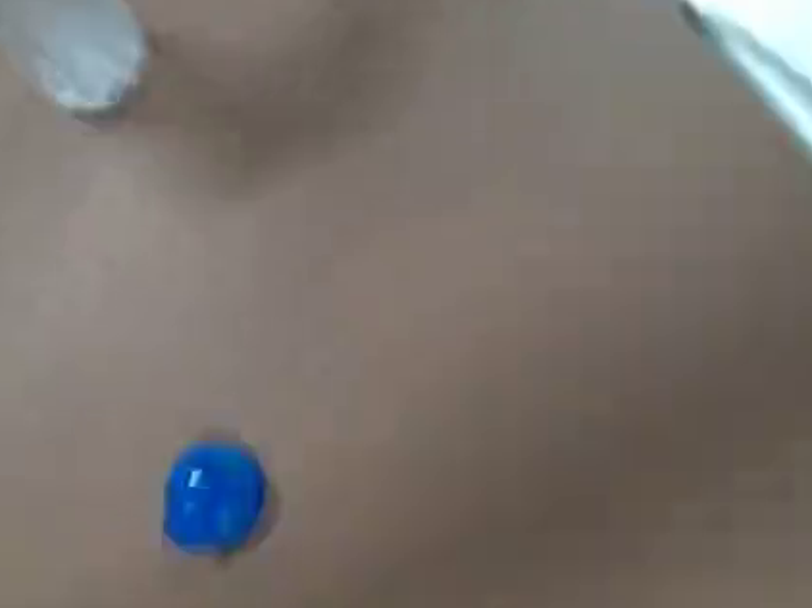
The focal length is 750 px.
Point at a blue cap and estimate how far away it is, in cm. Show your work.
Location: (214, 501)
Edge pixels: (164, 496), (272, 496)
Span in the image = 272 - 164 = 108 px
Physical span ≈ 6.6 cm
Depth = focal length · physical span / span in the image = 750 · 6.6 / 108 = 45.8 cm
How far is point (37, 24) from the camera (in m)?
0.463
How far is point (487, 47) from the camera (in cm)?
49.3
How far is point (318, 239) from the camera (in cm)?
49.2
